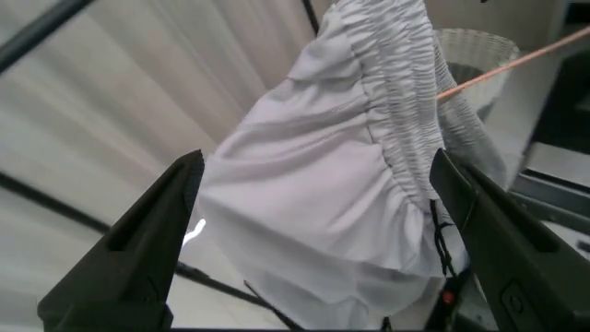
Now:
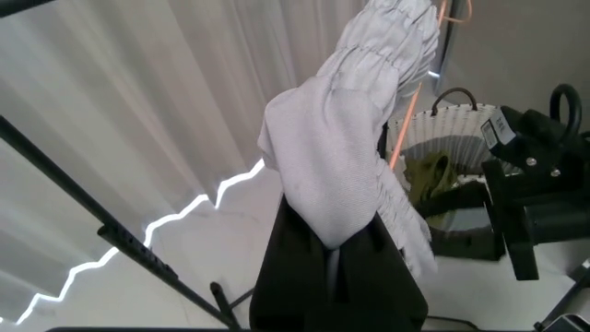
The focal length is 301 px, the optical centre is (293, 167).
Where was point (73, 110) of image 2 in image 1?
[65, 165]
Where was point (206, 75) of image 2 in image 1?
[172, 93]
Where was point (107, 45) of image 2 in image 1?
[73, 96]
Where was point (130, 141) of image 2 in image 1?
[126, 177]
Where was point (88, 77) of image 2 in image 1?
[67, 131]
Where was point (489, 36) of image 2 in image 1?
out of view
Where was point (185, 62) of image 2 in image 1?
[149, 87]
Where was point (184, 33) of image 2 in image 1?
[139, 61]
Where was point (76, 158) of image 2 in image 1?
[83, 208]
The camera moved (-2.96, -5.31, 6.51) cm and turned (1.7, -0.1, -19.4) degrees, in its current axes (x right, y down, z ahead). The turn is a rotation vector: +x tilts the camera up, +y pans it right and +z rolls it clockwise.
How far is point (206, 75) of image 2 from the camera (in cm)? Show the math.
In image 1: (172, 93)
Lens distortion: small
Without the rotation = (172, 93) rotated by (-1.7, 0.1, 19.4) degrees = (203, 67)
Shift in y = 67 - 75 = -8 px, too small to triangulate
Estimated depth ≈ 117.7 cm
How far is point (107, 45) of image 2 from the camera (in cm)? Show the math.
In image 1: (73, 96)
Lens distortion: small
Without the rotation = (73, 96) rotated by (-1.7, 0.1, 19.4) degrees = (110, 37)
Shift in y = 37 - 45 = -8 px, too small to triangulate
Estimated depth ≈ 94.7 cm
